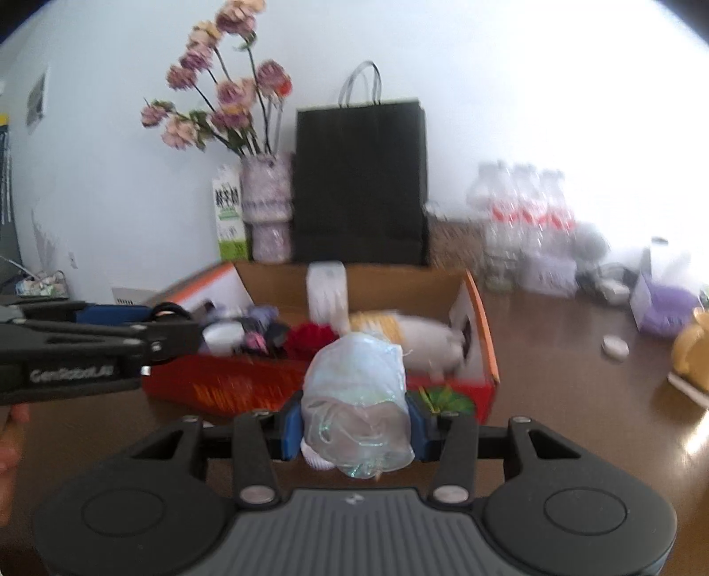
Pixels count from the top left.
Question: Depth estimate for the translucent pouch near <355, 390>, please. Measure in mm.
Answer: About 117 millimetres.

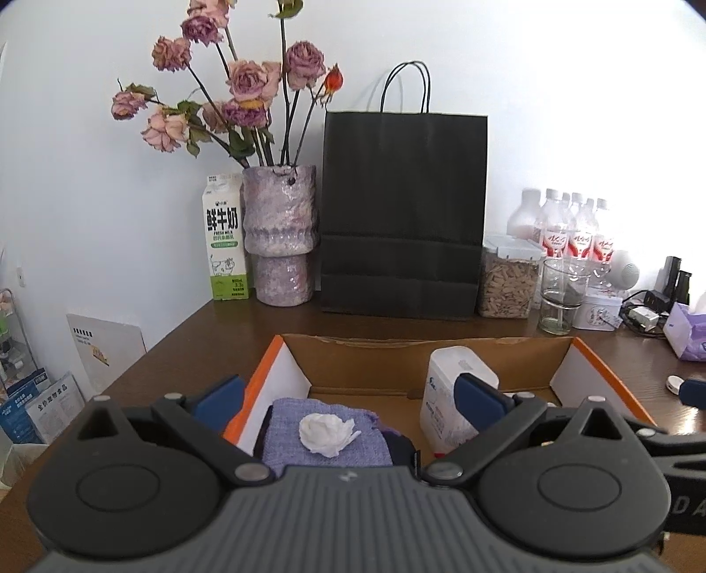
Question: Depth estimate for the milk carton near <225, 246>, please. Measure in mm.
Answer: About 565 millimetres.

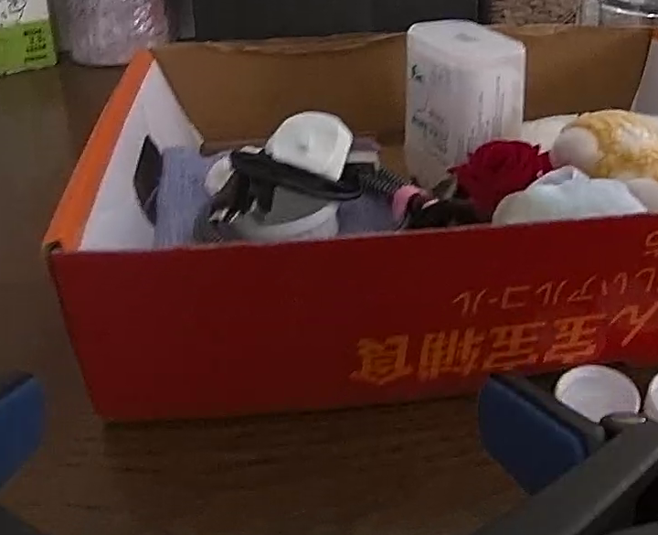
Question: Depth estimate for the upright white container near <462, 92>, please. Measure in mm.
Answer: About 305 millimetres.

